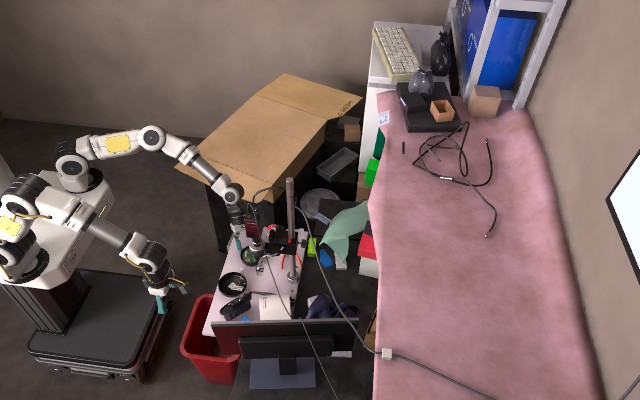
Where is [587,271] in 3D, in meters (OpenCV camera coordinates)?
(0.610, 0.163, 1.059)

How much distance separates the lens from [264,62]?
2.625 m

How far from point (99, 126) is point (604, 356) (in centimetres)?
312.3

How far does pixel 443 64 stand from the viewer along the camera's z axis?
1.733 m

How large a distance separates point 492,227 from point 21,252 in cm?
127.7

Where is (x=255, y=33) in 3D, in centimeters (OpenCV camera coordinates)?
(-34.8, -89.7, 250.4)

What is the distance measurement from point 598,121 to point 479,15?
73.7 cm

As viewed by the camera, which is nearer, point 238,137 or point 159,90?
point 238,137

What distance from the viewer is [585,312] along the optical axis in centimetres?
104.9

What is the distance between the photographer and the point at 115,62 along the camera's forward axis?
275.3 cm

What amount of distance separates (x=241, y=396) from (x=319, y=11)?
186.2cm

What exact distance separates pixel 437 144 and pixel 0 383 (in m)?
2.025

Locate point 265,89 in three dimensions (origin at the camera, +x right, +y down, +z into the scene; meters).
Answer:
(-0.266, -0.540, 2.272)

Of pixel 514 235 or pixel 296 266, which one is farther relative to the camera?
pixel 296 266

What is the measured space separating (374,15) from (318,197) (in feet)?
3.310

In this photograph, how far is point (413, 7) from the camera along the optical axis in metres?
2.296

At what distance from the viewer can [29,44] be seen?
2739 mm

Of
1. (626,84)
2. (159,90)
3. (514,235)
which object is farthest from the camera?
(159,90)

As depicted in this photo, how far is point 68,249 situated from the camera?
4.602ft

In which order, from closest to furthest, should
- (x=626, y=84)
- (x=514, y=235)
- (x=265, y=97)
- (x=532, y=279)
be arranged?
1. (x=626, y=84)
2. (x=532, y=279)
3. (x=514, y=235)
4. (x=265, y=97)

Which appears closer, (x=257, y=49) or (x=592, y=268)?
(x=592, y=268)

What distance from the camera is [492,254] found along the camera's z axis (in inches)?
46.99

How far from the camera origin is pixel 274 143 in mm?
1993
